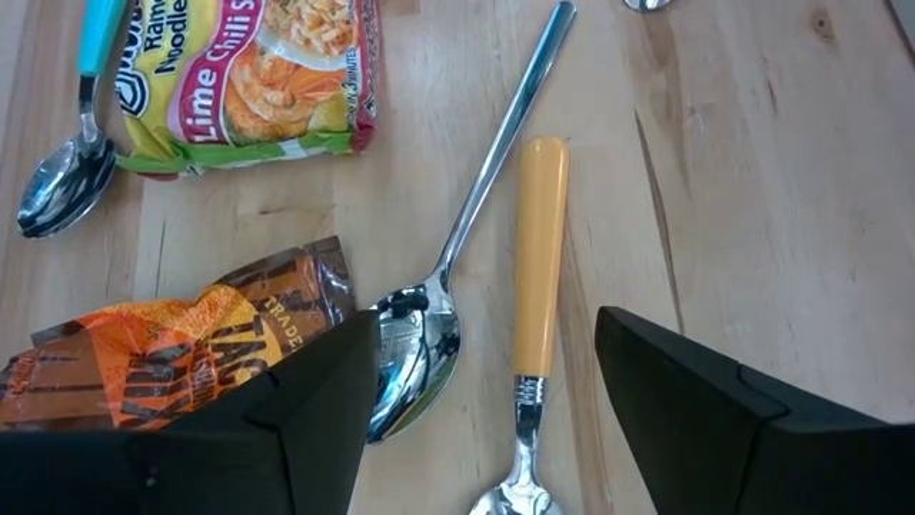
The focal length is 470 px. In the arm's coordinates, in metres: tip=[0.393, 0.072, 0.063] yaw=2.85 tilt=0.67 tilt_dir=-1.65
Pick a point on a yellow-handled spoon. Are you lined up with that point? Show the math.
Yellow-handled spoon: at (532, 308)
Spot straight below the gripper: (513, 357)
Error right in the image ≈ 0.008 m
Error up in the image ≈ 0.018 m
Image right, in the arm's axes = (cos(yaw), sin(yaw)) = (cos(2.85), sin(2.85)) = (-0.958, 0.287)
Image up, in the arm's axes = (-sin(yaw), cos(yaw)) = (-0.287, -0.958)
Move = error right · image right + error up · image up = 0.008 · (-0.958, 0.287) + 0.018 · (-0.287, -0.958) = (-0.013, -0.015) m
Target = tip + move = (0.393, 0.072) + (-0.013, -0.015) = (0.380, 0.057) m
Distance to move = √((-0.013)² + (-0.015)²) = 0.01985 m
Lined up (within 0.02 m)? 0.01985 < 0.02, so yes
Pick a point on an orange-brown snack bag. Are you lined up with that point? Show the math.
Orange-brown snack bag: at (157, 355)
Spot straight below the gripper: (513, 357)
Error right in the image ≈ -0.135 m
Error up in the image ≈ 0.000 m
Image right, in the arm's axes = (cos(yaw), sin(yaw)) = (cos(2.85), sin(2.85)) = (-0.958, 0.287)
Image up, in the arm's axes = (-sin(yaw), cos(yaw)) = (-0.287, -0.958)
Move = error right · image right + error up · image up = -0.135 · (-0.958, 0.287) + 0.000 · (-0.287, -0.958) = (0.129, -0.039) m
Target = tip + move = (0.393, 0.072) + (0.129, -0.039) = (0.522, 0.033) m
Distance to move = √(0.129² + (-0.039)²) = 0.135 m
Lined up (within 0.02 m)? 0.135 ≥ 0.02, so no
